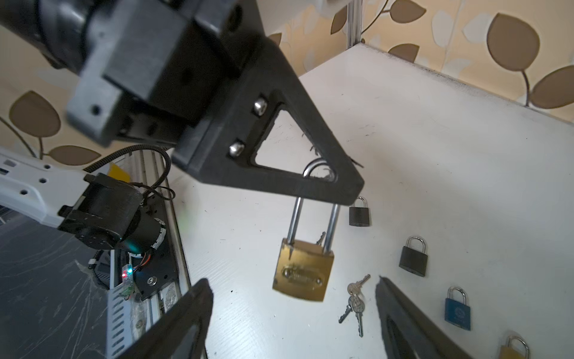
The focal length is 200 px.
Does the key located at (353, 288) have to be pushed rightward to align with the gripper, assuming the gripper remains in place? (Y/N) N
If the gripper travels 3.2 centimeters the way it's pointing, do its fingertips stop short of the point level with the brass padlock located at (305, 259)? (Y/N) N
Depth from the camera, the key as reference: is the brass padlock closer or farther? closer
